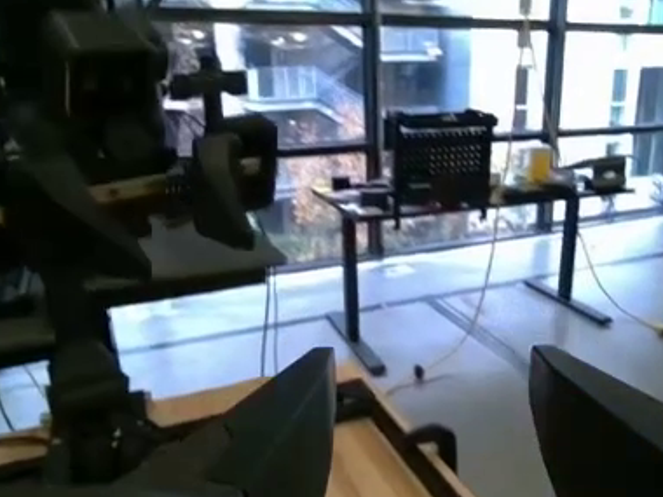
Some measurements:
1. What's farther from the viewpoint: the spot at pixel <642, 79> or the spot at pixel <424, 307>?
The spot at pixel <642, 79>.
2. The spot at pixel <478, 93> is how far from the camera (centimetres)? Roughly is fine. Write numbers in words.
Four hundred eleven centimetres.
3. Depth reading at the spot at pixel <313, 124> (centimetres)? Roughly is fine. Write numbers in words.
Three hundred seventy-eight centimetres.
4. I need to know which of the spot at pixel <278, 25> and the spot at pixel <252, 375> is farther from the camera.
The spot at pixel <278, 25>.
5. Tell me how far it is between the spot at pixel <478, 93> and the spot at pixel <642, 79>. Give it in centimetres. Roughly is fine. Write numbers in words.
One hundred fifty-six centimetres.
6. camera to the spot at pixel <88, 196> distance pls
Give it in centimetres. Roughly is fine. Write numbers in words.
Thirty centimetres.
